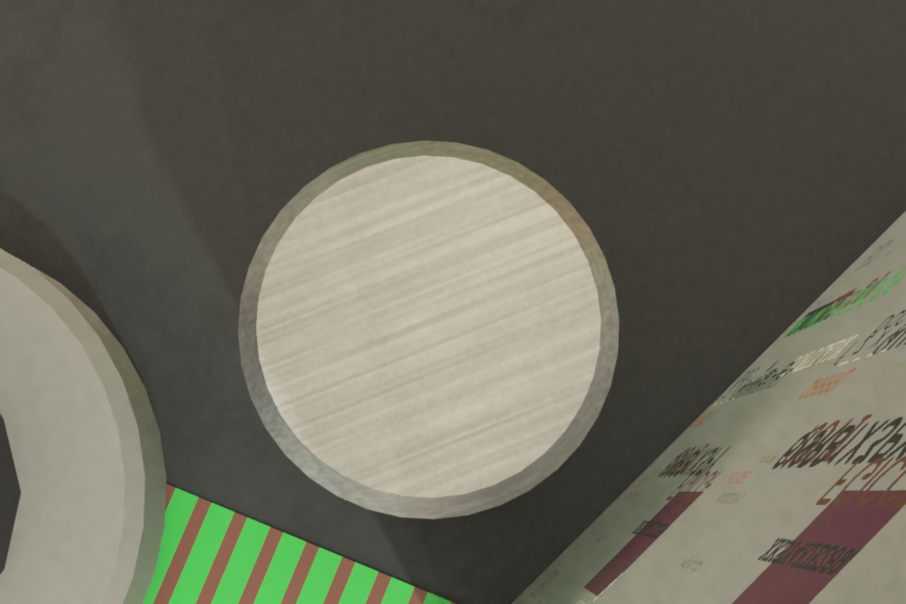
* **depth reading for the can at column 428, row 329:** 26.9 centimeters
* **range to point column 671, row 534:** 24.9 centimeters
* **farther target (point column 311, row 93, point column 378, row 198):** point column 311, row 93
* **lens-to-point column 277, row 590 distance:** 36.9 centimeters
* **point column 119, row 399 depth from viewpoint:** 34.2 centimeters
